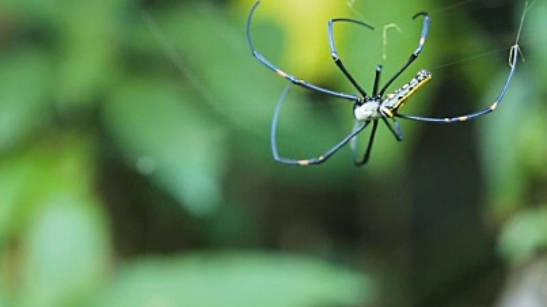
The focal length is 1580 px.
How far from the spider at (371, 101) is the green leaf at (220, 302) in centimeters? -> 12.0 centimetres
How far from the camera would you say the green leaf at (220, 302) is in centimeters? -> 73.4 centimetres
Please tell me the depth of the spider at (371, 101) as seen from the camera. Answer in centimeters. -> 69.9 centimetres
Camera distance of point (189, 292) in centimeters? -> 73.6 centimetres
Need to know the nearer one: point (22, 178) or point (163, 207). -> point (22, 178)
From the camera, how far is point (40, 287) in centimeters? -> 73.3 centimetres
